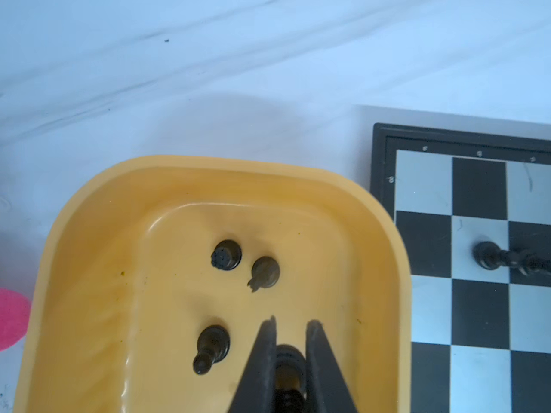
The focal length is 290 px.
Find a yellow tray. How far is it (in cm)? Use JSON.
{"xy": [130, 289], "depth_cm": 18.0}
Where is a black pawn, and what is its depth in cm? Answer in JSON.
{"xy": [214, 339], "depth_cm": 17.1}
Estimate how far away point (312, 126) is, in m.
0.21
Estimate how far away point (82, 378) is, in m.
0.15
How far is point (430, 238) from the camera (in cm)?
17.8
